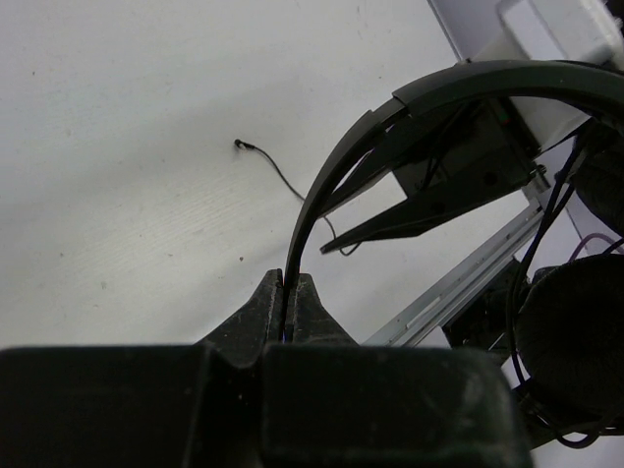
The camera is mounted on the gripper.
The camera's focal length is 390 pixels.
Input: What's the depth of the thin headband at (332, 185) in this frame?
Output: Close to 112 mm.
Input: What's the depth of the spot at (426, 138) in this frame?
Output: Close to 215 mm.
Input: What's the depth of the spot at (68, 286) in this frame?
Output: Close to 340 mm.
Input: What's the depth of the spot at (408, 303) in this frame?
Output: Close to 517 mm.
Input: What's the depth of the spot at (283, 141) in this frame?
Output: Close to 476 mm.
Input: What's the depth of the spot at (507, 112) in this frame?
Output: Close to 194 mm.
